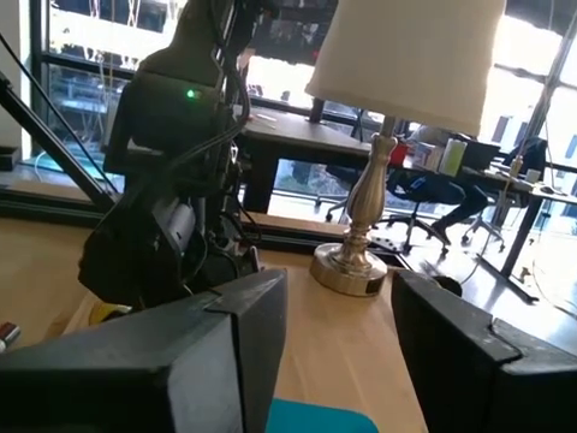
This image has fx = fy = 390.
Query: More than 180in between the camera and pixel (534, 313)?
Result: no
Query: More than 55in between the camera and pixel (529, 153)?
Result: yes
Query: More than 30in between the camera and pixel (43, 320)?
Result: no
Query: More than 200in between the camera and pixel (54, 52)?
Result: no
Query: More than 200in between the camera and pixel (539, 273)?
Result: no
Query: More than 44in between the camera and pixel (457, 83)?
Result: no
